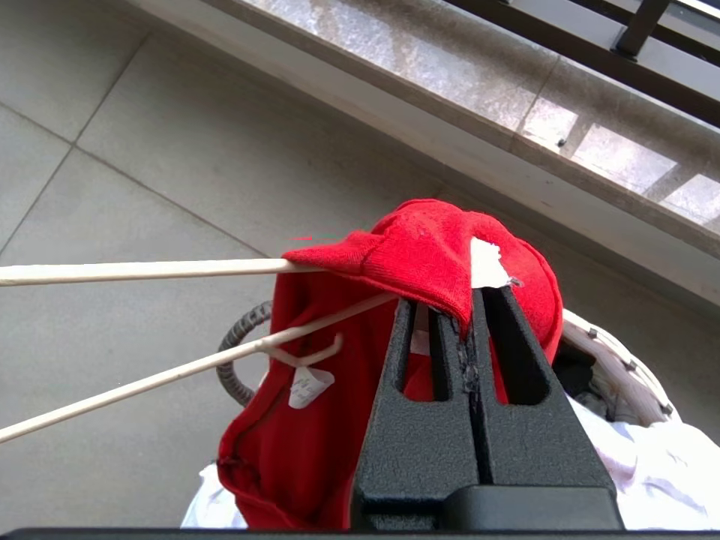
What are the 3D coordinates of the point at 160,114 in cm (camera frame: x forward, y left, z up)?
(89.1, 34.5, 27.2)

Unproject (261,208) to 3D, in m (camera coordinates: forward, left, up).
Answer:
(0.828, 0.160, 0.102)

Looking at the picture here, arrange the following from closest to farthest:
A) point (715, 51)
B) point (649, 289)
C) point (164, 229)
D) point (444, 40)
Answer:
point (715, 51) → point (444, 40) → point (649, 289) → point (164, 229)

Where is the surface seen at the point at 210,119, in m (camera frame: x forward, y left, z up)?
(0.871, 0.255, 0.259)

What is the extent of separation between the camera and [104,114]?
913 millimetres

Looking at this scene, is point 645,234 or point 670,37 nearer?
point 670,37

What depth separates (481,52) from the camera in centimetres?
50.4

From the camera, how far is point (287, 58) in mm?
653

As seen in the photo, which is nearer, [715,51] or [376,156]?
[715,51]

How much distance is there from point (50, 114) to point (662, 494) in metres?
1.076

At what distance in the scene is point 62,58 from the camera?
0.950 m

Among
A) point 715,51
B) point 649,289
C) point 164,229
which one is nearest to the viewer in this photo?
point 715,51

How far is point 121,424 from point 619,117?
0.839 meters

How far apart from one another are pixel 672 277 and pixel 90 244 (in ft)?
2.987

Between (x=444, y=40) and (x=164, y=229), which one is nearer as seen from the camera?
(x=444, y=40)

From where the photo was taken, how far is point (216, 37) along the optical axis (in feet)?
2.472

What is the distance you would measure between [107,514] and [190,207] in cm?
50.6

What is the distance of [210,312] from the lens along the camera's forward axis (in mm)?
819

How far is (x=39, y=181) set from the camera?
916 mm

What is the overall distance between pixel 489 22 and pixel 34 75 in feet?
2.871

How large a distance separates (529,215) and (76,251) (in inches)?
29.71

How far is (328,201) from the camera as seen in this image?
80.9cm

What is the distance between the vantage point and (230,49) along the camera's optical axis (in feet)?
2.520
